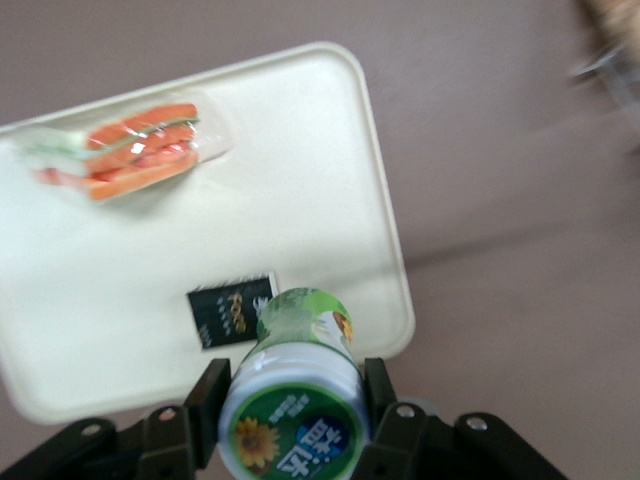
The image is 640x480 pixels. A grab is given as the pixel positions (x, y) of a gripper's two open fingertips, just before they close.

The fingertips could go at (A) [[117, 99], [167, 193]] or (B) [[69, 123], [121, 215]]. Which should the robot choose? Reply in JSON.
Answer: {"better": "B", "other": "slips"}

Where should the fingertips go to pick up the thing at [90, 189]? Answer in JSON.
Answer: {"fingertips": [[78, 122], [133, 206]]}

